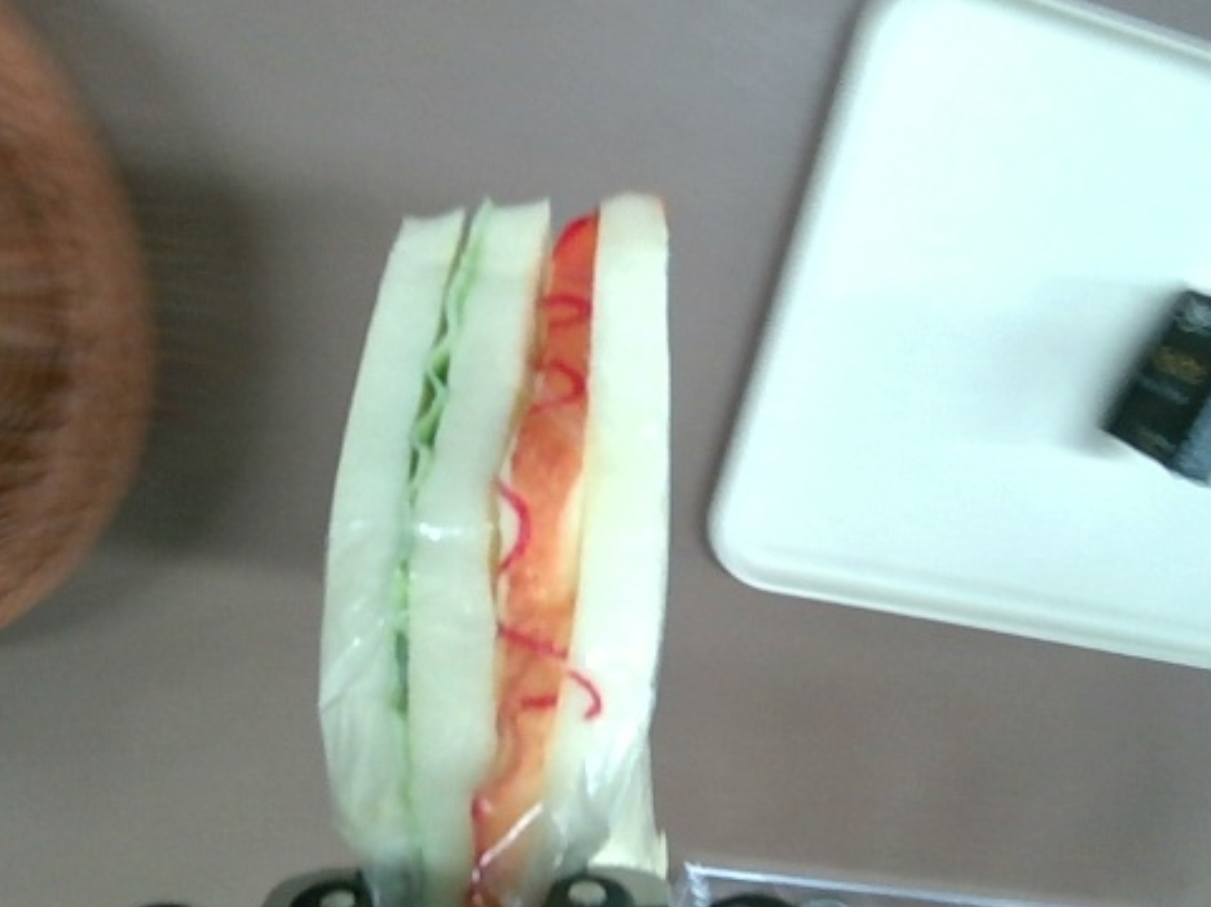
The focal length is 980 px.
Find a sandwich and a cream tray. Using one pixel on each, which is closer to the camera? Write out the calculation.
Sandwich: at (498, 564), depth ≈ 13.1 cm
Cream tray: at (991, 262), depth ≈ 41.6 cm
Depths: 13.1 < 41.6
Answer: sandwich
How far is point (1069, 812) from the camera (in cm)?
53.3
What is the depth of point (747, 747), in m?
0.492
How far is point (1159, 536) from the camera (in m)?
0.476
